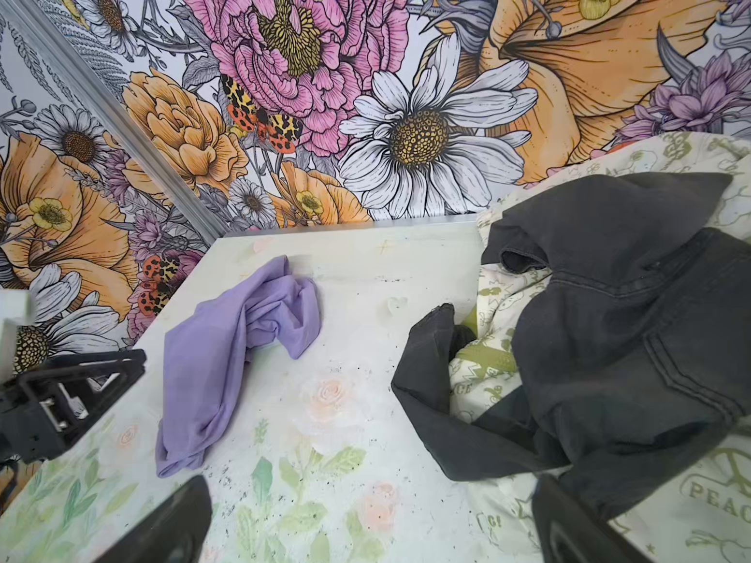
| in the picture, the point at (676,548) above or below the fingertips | below |
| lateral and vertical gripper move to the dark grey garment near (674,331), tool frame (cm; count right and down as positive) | (21.7, 2.9) |
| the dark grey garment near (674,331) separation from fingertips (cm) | 25.6 |
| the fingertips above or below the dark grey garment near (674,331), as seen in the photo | below |
